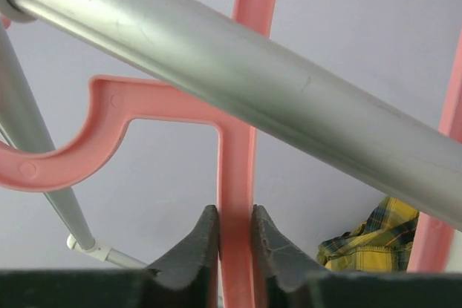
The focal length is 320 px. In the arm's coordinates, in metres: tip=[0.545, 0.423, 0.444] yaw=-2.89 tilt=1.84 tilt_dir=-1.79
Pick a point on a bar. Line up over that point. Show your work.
Bar: at (166, 34)
Where the gripper would land: (237, 210)
Error right in the picture ≈ 0.054 m (as if seen from straight overhead; perspective puts the point's pixel left of the landing spot)
Error up in the picture ≈ -0.050 m (as if seen from straight overhead; perspective puts the point's pixel above the landing spot)
Picture right, in the arm's axes = (cos(yaw), sin(yaw)) = (cos(-2.89), sin(-2.89)) = (-0.969, -0.249)
Picture up, in the arm's axes = (-sin(yaw), cos(yaw)) = (0.249, -0.969)
Move = error right × picture right + error up × picture up = 0.054 × (-0.969, -0.249) + (-0.050) × (0.249, -0.969) = (-0.065, 0.035) m
Goal = tip + move = (0.545, 0.423) + (-0.065, 0.035) = (0.480, 0.458) m
Distance to move = √((-0.065)² + 0.035²) = 0.074 m
Lined up to begin with (within 0.02 m)? 0.074 ≥ 0.02, so no
